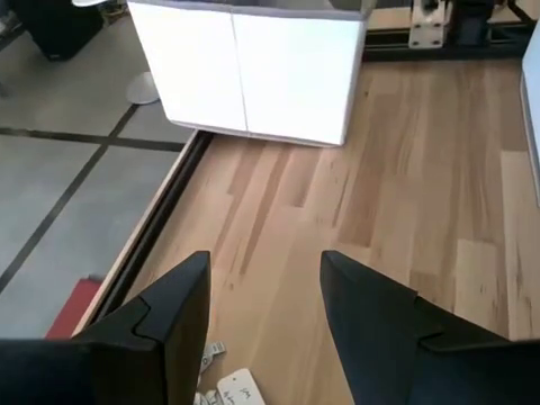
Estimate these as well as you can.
farther from viewpoint the surface at (90, 286) vs the surface at (536, 165):
the surface at (90, 286)
viewer distance to the surface at (287, 251):
18 inches
shallower of the surface at (250, 276) and the surface at (24, 36):
the surface at (250, 276)
